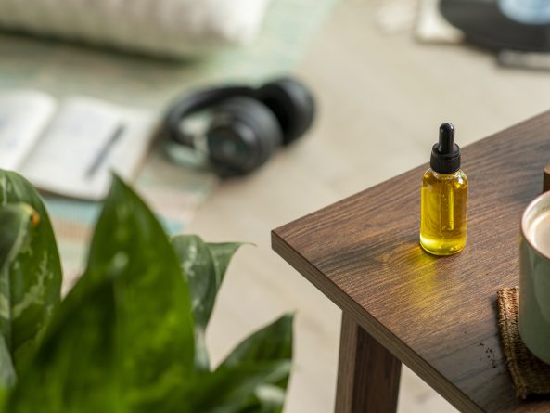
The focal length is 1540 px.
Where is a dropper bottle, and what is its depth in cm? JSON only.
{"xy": [443, 198], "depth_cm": 109.0}
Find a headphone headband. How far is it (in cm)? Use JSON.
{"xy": [198, 106], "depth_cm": 192.9}
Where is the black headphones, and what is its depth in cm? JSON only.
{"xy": [242, 123], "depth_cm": 181.6}
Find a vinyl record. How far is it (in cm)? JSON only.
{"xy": [535, 6], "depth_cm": 216.5}
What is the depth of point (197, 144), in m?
1.867
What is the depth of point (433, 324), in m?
1.055
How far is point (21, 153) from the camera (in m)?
1.857
